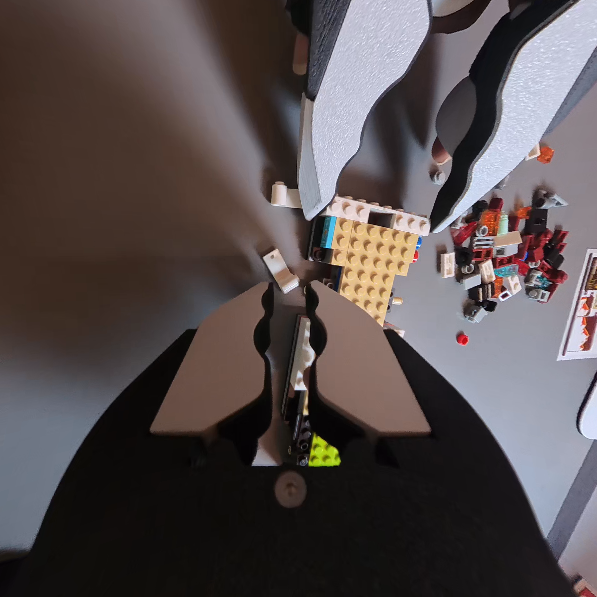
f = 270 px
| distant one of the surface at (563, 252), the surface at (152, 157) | The surface at (563, 252). |
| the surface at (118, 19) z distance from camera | 11.1 centimetres. |
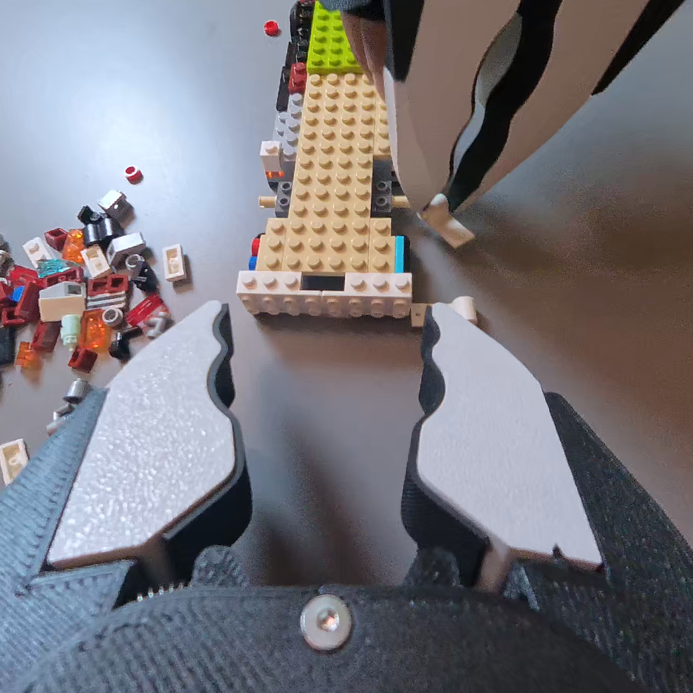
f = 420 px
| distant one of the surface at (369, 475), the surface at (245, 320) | The surface at (245, 320). |
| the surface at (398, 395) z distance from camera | 15.7 centimetres. |
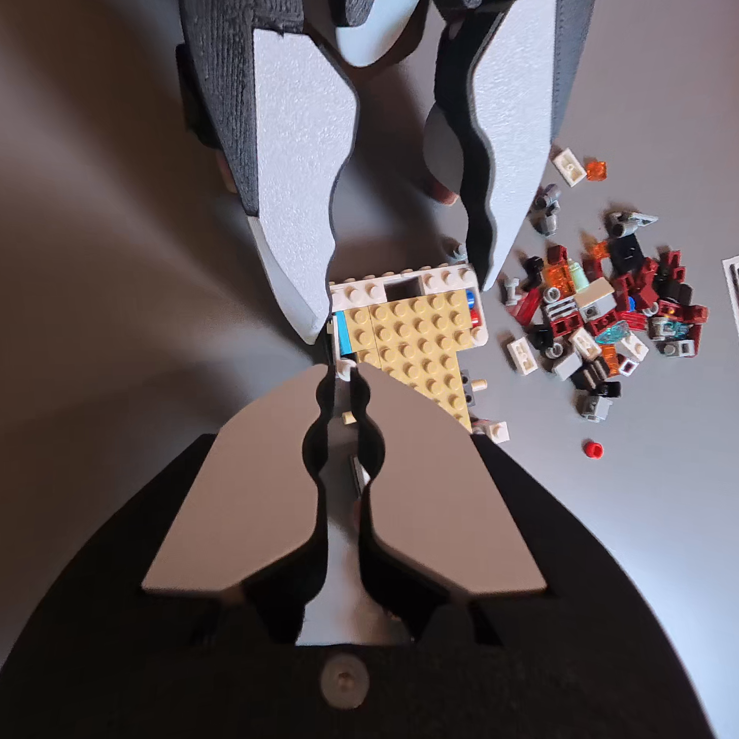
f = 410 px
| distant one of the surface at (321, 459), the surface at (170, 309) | The surface at (170, 309). |
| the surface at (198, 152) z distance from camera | 16.0 centimetres. |
